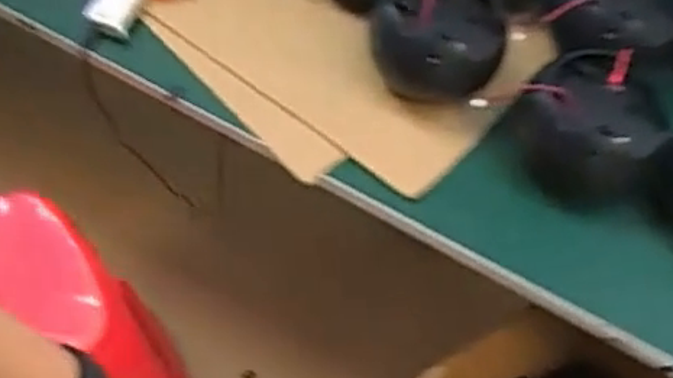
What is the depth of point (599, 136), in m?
0.746
